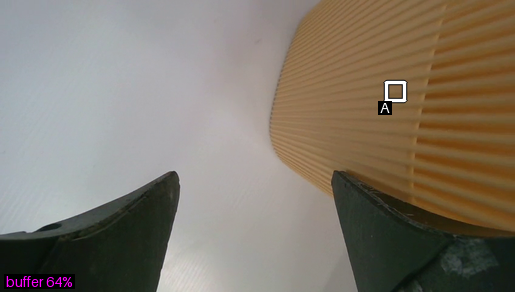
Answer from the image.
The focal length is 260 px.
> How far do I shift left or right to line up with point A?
0.066 m to the right
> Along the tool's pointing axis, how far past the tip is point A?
0.016 m
